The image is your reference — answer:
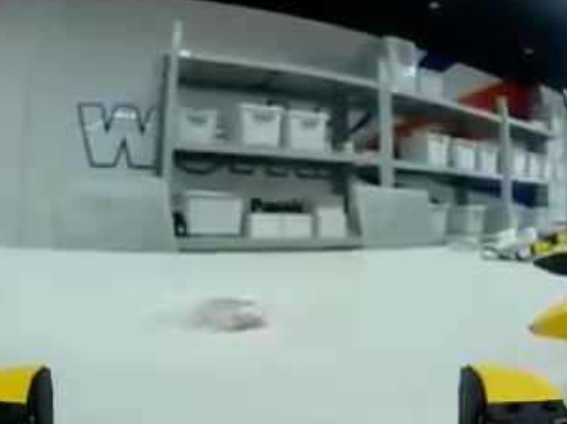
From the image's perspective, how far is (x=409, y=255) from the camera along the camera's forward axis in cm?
131.8

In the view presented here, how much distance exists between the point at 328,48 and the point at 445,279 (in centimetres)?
334.7

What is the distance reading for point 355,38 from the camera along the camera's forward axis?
384.4 centimetres

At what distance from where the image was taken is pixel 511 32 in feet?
11.773

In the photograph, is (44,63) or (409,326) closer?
(409,326)

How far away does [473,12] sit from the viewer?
3.304 meters

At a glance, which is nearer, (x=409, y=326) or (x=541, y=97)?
(x=409, y=326)

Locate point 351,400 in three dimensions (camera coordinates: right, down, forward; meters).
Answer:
(0.051, 0.136, 0.264)

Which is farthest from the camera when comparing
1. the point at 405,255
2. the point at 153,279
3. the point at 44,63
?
the point at 44,63

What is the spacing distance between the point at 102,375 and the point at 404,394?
0.759 ft

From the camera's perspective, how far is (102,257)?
0.995 m

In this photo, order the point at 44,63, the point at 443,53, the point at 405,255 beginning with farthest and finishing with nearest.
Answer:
the point at 443,53 → the point at 44,63 → the point at 405,255

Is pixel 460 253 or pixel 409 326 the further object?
pixel 460 253

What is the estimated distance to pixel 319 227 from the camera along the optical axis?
310.8 cm

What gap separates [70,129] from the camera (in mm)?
2610

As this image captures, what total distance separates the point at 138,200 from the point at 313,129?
156.7 centimetres

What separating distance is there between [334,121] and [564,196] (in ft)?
11.254

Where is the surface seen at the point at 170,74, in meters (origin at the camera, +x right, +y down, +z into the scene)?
(-0.691, -0.850, 2.301)

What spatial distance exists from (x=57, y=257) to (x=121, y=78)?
2.288 meters

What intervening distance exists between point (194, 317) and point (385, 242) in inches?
49.38

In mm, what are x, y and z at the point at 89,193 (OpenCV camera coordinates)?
(-708, -66, 1343)

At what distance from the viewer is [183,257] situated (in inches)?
42.55

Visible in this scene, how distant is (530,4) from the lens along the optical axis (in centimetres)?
297.0
